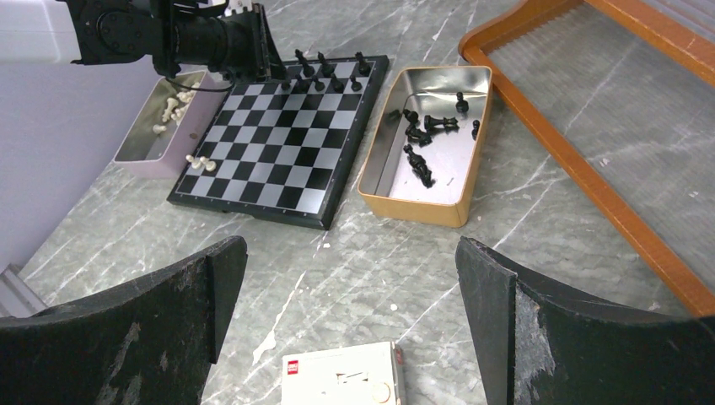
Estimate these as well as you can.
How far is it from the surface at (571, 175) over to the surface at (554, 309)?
33.7cm
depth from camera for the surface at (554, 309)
7.3cm
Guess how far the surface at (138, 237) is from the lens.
55.8cm
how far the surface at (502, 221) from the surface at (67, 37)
44.4cm
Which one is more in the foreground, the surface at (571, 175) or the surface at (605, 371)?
the surface at (605, 371)
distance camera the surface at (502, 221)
38.5cm
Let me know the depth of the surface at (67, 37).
32.0cm
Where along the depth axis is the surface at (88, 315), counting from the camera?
6.9cm
